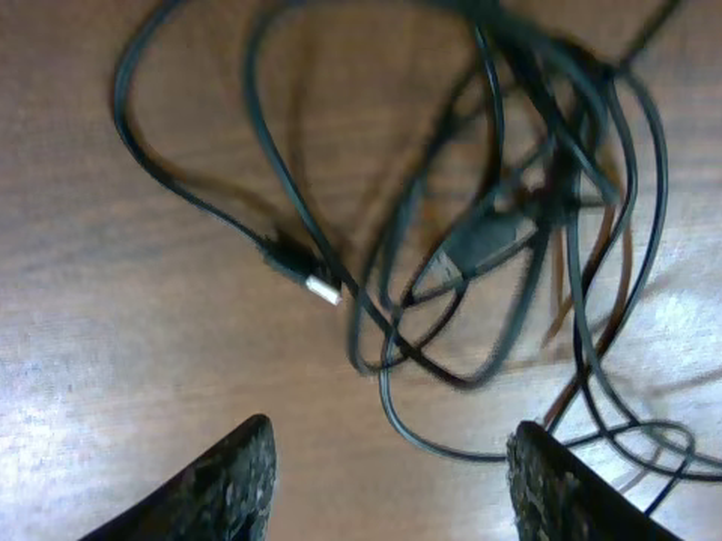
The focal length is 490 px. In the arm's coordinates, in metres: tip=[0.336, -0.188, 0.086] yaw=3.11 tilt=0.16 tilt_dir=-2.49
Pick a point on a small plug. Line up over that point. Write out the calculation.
Small plug: pixel (316, 283)
Spot straight below the gripper: (370, 272)
Gap right in the image ≈ -0.020 m
Gap up in the image ≈ 0.000 m
Image right, in the arm's axes = (cos(yaw), sin(yaw)) = (cos(3.11), sin(3.11)) = (-1.000, 0.032)
Image up, in the arm's axes = (-sin(yaw), cos(yaw)) = (-0.032, -1.000)
Move = gap right * image right + gap up * image up = -0.020 * (-1.000, 0.032) + 0.000 * (-0.032, -1.000) = (0.020, -0.001) m
New position = tip + move = (0.336, -0.188) + (0.020, -0.001) = (0.356, -0.189) m
Length of the move = sqrt(0.020^2 + (-0.001)^2) = 0.02002 m
Already lined up (within 0.02 m)? 0.02002 >= 0.02, so no
